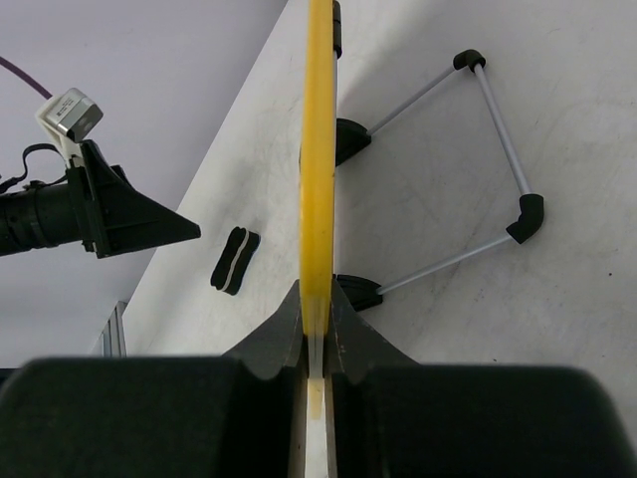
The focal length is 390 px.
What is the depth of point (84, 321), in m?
0.76
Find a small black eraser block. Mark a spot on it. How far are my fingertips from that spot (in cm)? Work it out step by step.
Where the fingertips would meet: pixel (315, 290), depth ≈ 14.9 cm
Small black eraser block: pixel (242, 244), depth ≈ 41.2 cm
Ahead = object depth − fingertip depth = 41.2 − 14.9 = 26.3 cm
Right of the fingertips ≈ -8.0 cm
Down from the fingertips ≈ -1.7 cm
Straight-line distance = √(ahead² + right² + down²) = √(26.3² + (-8.0)² + (-1.7)²) = 27.5 cm
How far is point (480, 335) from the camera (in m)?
0.20
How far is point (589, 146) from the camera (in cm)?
19.3
